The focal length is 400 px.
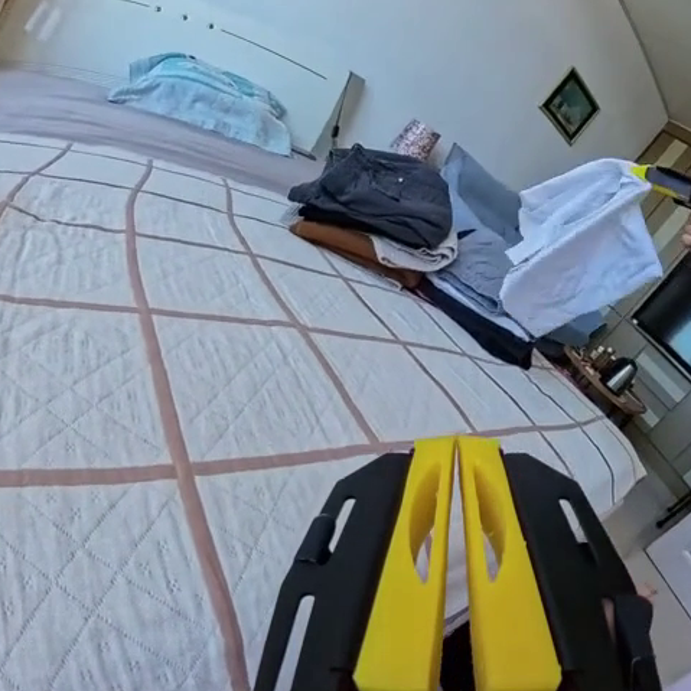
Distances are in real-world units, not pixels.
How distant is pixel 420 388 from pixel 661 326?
3.832 meters

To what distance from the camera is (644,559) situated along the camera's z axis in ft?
5.137

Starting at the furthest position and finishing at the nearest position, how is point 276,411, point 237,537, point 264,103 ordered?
point 264,103 > point 276,411 > point 237,537

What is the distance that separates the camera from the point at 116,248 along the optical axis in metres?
0.473

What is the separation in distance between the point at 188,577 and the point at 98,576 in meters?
0.054

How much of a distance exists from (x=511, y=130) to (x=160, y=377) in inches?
127.39

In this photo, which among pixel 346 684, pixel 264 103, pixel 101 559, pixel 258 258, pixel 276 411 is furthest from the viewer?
pixel 264 103

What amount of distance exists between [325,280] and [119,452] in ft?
1.630

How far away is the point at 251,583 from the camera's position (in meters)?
0.223

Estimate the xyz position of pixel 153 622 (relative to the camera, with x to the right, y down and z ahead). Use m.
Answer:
(-0.116, 0.141, 0.179)

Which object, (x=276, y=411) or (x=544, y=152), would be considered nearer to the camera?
(x=276, y=411)

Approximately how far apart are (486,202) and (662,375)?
7.299ft

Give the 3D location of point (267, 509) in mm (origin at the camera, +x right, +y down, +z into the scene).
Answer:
(-58, 111, 269)

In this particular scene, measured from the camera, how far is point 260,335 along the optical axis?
453mm

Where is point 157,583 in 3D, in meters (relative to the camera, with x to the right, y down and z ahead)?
(-0.115, 0.126, 0.196)

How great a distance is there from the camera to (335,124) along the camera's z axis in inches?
88.06

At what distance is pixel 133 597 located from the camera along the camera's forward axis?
0.603 ft

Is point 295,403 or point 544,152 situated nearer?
point 295,403

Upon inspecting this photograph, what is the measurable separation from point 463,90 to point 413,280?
7.546ft

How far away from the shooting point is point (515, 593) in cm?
6.1

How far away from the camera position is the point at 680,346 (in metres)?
2.923

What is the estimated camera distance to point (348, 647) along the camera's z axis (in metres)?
0.058

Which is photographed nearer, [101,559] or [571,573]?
[571,573]
